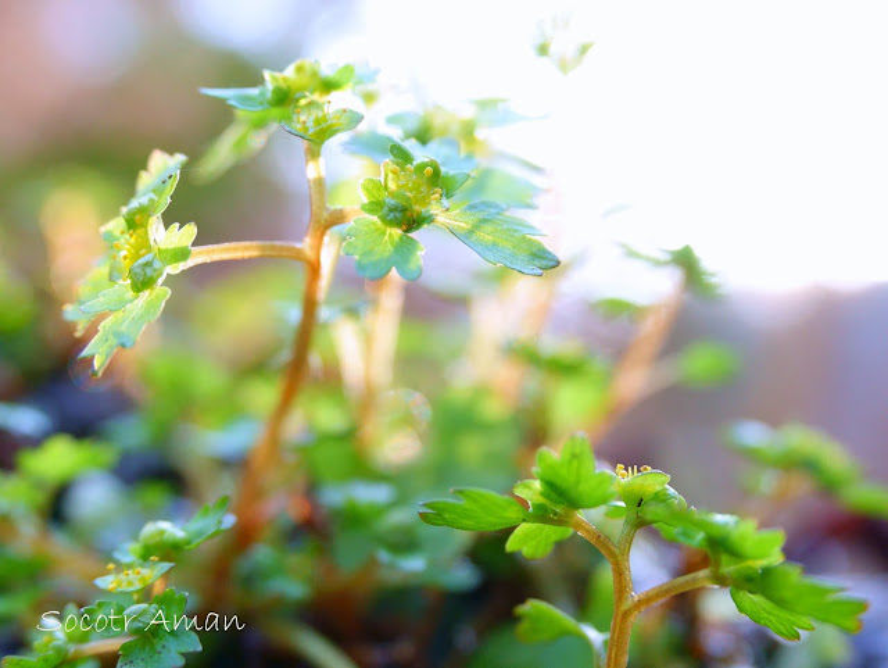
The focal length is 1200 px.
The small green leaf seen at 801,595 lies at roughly 8 cm from the camera.
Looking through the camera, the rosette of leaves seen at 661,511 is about 8 cm away.
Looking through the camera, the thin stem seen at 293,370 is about 12 cm away.
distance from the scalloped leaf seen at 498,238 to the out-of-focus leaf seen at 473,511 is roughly 2 cm
